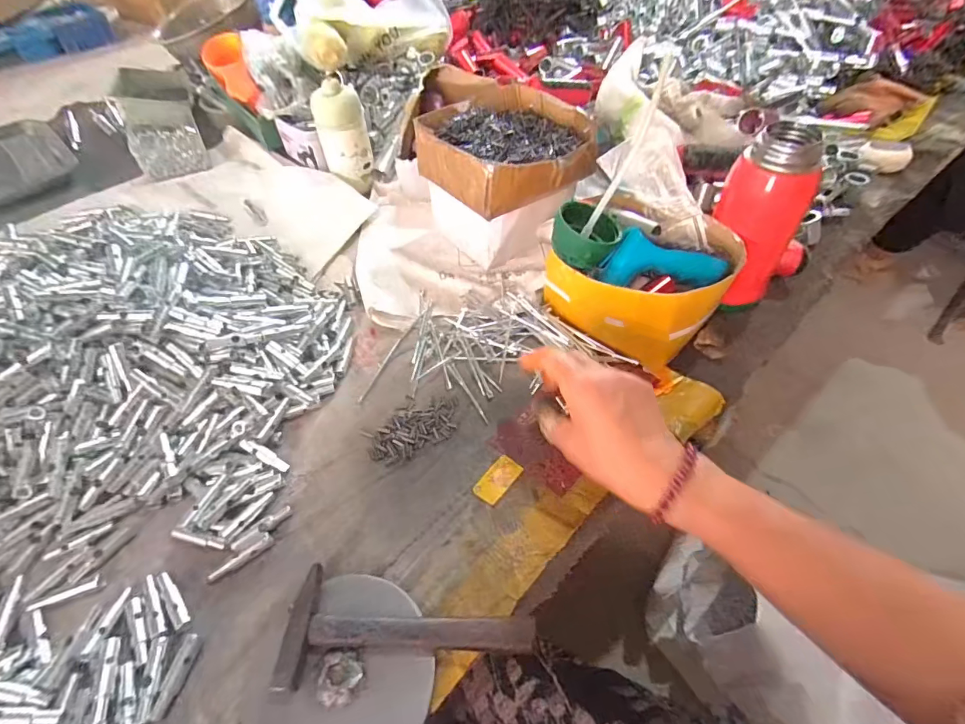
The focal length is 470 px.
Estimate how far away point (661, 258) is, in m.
0.448
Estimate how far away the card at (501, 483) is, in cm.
41.1
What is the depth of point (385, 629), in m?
0.320
